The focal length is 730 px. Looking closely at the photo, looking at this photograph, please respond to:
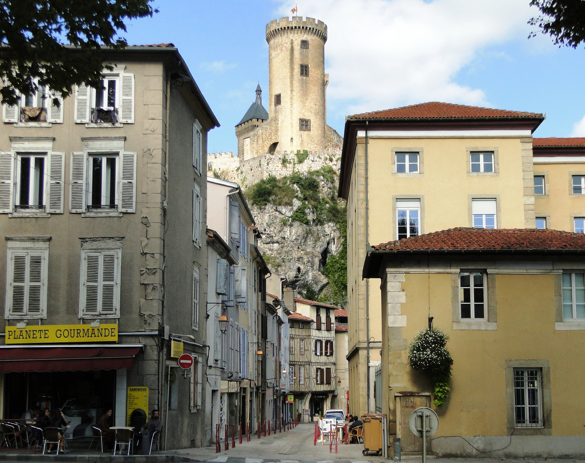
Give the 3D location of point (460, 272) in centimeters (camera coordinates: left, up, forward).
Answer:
(-414, -102, 1789)

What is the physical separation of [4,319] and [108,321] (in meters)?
2.69

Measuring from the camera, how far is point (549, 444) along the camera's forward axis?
1702 cm

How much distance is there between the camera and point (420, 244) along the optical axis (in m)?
18.0

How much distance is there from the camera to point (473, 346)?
692 inches

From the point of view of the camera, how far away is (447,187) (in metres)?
29.7

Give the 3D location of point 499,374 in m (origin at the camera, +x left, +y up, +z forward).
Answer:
(-4.98, -3.44, 17.42)

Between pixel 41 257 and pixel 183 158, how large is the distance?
17.3ft

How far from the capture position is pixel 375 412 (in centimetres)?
2619

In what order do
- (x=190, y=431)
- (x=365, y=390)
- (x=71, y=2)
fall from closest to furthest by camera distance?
(x=71, y=2)
(x=190, y=431)
(x=365, y=390)

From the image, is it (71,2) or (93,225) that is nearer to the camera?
(71,2)

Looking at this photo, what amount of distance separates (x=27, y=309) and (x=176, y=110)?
22.8 feet

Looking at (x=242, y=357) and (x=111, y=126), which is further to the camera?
(x=242, y=357)

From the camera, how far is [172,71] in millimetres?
20188

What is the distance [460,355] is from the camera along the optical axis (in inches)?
689

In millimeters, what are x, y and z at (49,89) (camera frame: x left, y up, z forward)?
(3914, 2292, 11703)

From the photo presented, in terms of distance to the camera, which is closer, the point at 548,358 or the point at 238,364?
the point at 548,358

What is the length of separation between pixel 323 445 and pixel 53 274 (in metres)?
11.7

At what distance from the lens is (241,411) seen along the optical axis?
33.5m

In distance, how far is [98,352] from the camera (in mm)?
17672

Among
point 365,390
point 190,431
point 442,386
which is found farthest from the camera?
point 365,390

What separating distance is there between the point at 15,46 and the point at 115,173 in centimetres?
856

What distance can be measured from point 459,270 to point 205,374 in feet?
33.2
